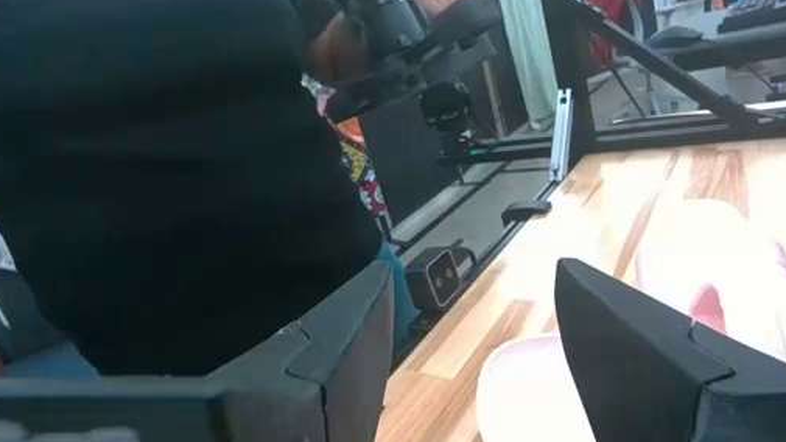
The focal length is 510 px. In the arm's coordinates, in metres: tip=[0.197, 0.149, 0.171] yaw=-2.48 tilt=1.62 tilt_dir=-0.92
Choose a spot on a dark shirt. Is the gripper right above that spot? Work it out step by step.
Dark shirt: at (131, 125)
Going straight down, the gripper lands: below the picture
Offset right in the picture ≈ -0.225 m
Offset up in the picture ≈ 0.264 m
Picture right, in the arm's axes = (cos(yaw), sin(yaw)) = (cos(-2.48), sin(-2.48)) = (-0.789, -0.614)
Picture up, in the arm's axes = (-sin(yaw), cos(yaw)) = (0.614, -0.789)
Move = offset right * picture right + offset up * picture up = -0.225 * (-0.789, -0.614) + 0.264 * (0.614, -0.789) = (0.340, -0.070) m
Target = tip + move = (0.197, 0.149) + (0.340, -0.070) = (0.537, 0.079) m
Distance to move = sqrt(0.340^2 + (-0.070)^2) = 0.347 m
Lined up (within 0.02 m)? 0.347 >= 0.02, so no
